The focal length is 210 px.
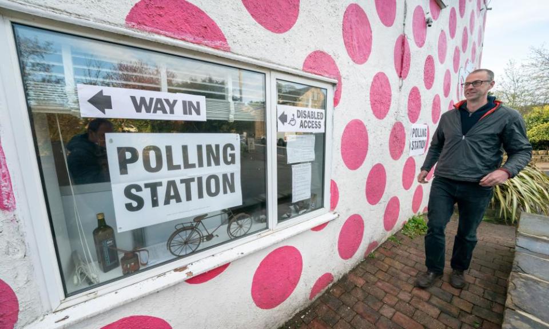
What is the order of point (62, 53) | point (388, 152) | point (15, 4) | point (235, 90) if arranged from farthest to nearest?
point (388, 152) > point (235, 90) > point (62, 53) > point (15, 4)

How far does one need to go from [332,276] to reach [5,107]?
2.79 metres

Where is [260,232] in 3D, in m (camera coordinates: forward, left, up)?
(1.77, 0.12, -0.56)

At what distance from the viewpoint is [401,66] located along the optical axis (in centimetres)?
288

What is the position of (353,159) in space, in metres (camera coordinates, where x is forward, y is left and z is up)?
(2.40, -0.88, 0.05)

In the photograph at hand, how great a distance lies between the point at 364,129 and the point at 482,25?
687 centimetres

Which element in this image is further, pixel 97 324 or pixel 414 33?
pixel 414 33

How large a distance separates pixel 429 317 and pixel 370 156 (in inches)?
66.7

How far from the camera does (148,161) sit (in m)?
1.23

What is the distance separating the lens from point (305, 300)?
217 cm

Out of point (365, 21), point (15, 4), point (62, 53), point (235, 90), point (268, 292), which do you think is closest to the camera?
point (15, 4)

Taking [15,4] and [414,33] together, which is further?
[414,33]

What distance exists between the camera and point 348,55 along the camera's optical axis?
6.98ft

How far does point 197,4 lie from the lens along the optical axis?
4.00 ft

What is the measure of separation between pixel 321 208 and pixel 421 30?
3129 mm

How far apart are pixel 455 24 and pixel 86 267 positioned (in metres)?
6.27

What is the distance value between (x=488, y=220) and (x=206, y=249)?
5240 mm

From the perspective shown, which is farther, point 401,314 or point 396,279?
point 396,279

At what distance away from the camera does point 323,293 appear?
2361mm

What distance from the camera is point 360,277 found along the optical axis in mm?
2582

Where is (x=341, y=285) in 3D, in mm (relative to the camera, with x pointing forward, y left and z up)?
(2465, -775, -1402)

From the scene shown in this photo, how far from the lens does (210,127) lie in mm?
1424

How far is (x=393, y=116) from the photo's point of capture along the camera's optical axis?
9.63ft
